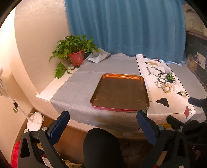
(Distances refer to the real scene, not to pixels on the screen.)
line length point column 155, row 111 to point column 153, row 77	25.8 centimetres
camera range to the potted plant located at column 75, row 54	58.6 centimetres
nearest to cam (point column 86, row 55|the tray located at column 120, row 90)	the tray located at column 120, row 90
